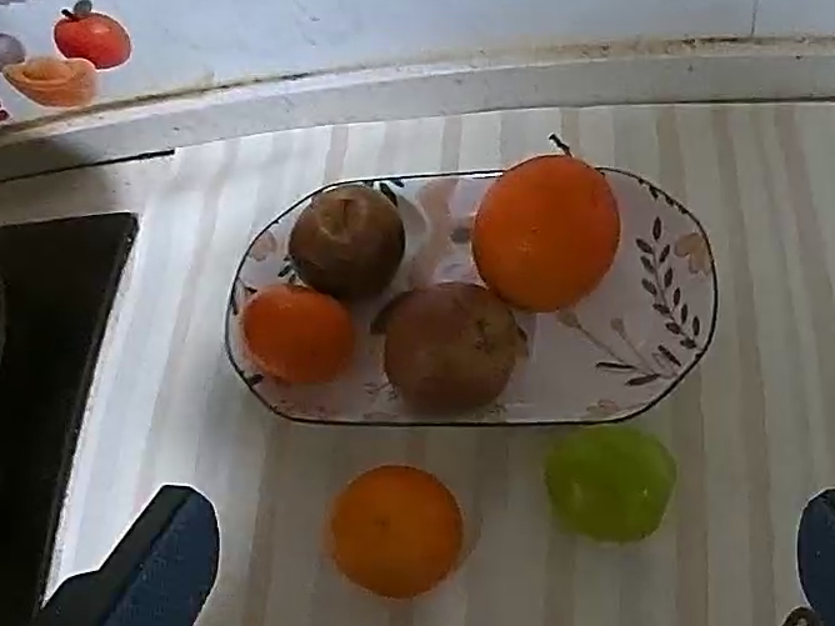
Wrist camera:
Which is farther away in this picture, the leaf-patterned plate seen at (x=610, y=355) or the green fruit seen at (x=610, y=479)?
the leaf-patterned plate

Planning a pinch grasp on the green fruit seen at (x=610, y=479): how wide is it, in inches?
2.4 in

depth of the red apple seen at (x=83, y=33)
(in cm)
46.8 cm

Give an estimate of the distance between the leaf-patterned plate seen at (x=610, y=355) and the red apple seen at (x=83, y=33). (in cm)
42.0 cm

